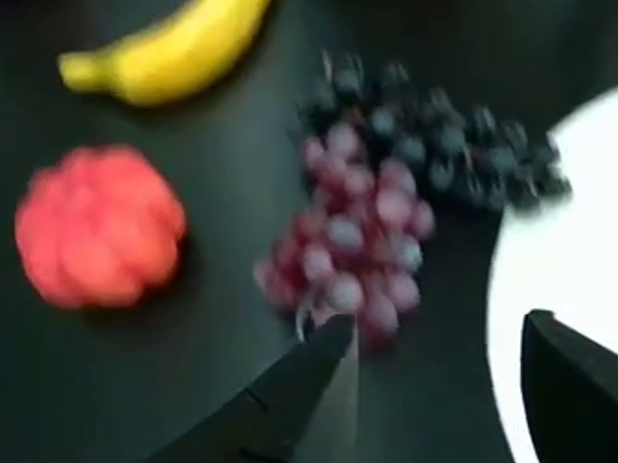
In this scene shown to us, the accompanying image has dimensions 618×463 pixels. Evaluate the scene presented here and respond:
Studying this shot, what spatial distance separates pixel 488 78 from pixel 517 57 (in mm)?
27

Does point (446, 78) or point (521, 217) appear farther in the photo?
point (446, 78)

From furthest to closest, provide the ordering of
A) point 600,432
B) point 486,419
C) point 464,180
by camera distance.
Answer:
point 464,180 > point 486,419 > point 600,432

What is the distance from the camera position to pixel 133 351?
319mm

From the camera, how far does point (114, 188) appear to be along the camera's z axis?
11.85 inches

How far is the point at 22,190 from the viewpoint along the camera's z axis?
14.86 inches

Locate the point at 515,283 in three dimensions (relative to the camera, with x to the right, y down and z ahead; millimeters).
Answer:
(110, 28, 306)

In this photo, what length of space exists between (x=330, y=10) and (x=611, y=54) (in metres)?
0.195

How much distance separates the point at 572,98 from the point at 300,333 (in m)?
0.225

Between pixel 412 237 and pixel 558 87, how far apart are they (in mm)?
159

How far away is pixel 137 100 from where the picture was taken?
39.0 centimetres

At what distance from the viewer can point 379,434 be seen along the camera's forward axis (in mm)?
282

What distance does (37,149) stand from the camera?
39.1 cm

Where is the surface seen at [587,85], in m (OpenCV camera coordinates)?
(0.180, -0.095, 0.366)

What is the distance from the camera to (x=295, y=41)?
1.353ft

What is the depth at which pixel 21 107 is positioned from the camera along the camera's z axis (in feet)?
1.347

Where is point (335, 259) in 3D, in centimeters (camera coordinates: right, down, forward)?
(1.4, 1.3, 28.4)

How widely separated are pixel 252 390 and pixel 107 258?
0.232 m

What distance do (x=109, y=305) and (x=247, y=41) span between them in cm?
20.0

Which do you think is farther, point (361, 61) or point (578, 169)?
point (361, 61)

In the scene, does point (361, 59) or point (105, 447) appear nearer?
point (105, 447)

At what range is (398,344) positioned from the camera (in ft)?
0.988

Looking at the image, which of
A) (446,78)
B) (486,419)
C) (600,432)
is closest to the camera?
(600,432)
